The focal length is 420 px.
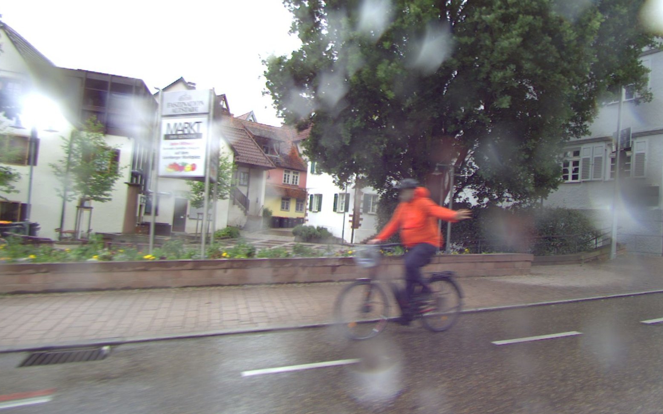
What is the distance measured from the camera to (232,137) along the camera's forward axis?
35.2 m

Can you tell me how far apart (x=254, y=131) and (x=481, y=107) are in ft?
111

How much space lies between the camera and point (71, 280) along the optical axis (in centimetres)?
718

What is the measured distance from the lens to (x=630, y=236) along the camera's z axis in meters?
15.0

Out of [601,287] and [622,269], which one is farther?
[622,269]

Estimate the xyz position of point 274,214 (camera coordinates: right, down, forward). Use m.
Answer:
(-5.45, 0.67, 39.83)

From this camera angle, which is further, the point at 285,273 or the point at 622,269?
the point at 622,269

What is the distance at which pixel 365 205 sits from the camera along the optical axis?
29376mm

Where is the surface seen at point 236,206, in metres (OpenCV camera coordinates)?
(-7.85, -0.06, 34.91)

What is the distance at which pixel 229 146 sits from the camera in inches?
1242

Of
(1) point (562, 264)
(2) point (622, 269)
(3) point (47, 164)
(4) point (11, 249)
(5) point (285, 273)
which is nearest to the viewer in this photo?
(5) point (285, 273)

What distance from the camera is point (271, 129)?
150ft

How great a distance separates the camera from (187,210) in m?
29.8

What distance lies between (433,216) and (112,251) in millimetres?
7050

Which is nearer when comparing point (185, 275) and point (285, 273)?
point (185, 275)

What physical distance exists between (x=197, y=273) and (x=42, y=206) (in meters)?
19.0

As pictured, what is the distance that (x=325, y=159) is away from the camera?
15.3 m

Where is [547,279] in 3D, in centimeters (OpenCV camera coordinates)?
(464, 149, 887)

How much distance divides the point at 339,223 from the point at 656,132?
63.9 feet

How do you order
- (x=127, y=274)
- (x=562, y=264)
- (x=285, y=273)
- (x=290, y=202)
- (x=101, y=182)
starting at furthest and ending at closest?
1. (x=290, y=202)
2. (x=101, y=182)
3. (x=562, y=264)
4. (x=285, y=273)
5. (x=127, y=274)

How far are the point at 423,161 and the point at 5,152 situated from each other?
62.2 ft

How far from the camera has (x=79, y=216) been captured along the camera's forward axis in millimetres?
20161

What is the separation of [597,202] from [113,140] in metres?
23.4
